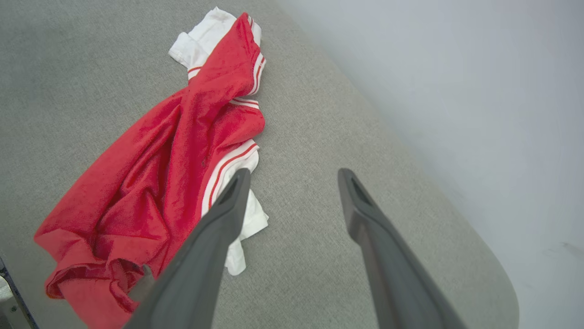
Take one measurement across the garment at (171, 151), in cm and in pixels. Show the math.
True size: about 34.2 cm
Endpoints: (65, 298), (253, 39)
Apparent size = sqrt((253 - 65)^2 + (298 - 39)^2) = 320 px
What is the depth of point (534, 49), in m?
0.31
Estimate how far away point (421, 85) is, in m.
0.47
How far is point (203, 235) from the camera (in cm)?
7.3
